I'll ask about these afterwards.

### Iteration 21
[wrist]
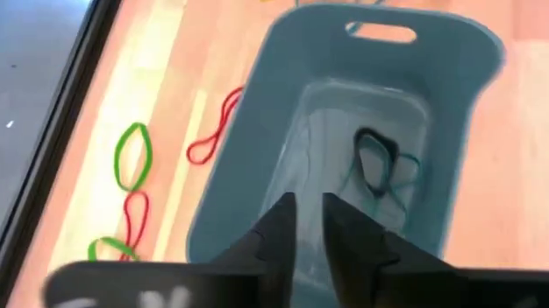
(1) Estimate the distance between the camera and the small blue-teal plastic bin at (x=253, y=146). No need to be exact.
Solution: 0.21 meters
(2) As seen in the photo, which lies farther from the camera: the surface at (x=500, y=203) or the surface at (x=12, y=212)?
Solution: The surface at (x=12, y=212)
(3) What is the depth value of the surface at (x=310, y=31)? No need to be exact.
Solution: 0.21 meters

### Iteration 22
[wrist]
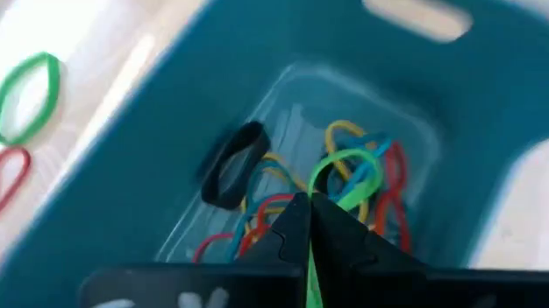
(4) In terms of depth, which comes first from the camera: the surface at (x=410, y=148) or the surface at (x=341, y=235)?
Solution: The surface at (x=341, y=235)

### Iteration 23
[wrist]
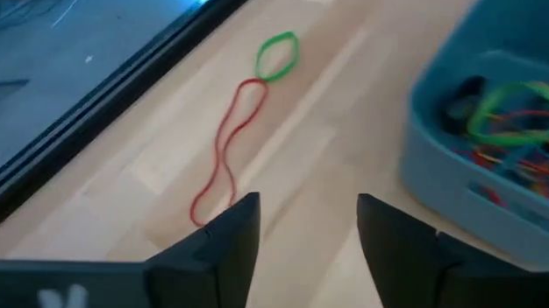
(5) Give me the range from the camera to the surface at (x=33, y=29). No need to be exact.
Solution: 1.96 meters

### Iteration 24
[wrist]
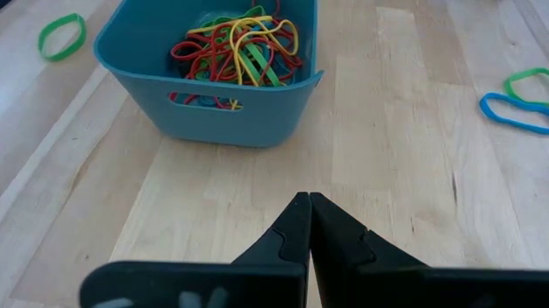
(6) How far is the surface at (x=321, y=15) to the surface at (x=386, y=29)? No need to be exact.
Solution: 0.08 meters
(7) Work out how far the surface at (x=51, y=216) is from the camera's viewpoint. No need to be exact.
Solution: 0.20 meters
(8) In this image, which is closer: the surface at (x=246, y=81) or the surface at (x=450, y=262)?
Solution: The surface at (x=450, y=262)
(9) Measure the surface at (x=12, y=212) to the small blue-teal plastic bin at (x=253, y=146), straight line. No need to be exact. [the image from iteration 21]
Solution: 0.27 meters
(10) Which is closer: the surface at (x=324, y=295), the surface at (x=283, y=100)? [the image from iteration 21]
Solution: The surface at (x=324, y=295)
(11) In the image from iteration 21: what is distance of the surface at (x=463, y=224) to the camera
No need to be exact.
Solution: 0.21 meters
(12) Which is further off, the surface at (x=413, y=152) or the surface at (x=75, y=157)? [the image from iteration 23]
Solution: The surface at (x=75, y=157)
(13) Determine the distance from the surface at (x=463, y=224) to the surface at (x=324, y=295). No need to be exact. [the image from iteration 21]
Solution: 0.12 meters
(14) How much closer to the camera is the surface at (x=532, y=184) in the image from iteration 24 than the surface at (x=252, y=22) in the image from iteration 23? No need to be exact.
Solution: 0.10 meters
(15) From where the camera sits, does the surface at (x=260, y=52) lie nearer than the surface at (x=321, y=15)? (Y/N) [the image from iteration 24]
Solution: Y
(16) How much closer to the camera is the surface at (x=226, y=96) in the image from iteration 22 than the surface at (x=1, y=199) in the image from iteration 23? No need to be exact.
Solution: 0.07 meters
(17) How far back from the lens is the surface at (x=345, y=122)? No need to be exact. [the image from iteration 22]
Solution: 0.17 meters
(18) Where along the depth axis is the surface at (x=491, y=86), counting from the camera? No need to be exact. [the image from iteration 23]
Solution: 0.24 meters
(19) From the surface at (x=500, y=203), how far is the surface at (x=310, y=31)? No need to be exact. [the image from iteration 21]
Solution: 0.19 meters
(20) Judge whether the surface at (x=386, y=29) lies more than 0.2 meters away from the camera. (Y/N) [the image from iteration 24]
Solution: Y
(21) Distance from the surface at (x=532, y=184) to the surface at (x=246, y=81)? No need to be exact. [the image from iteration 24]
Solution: 0.25 meters
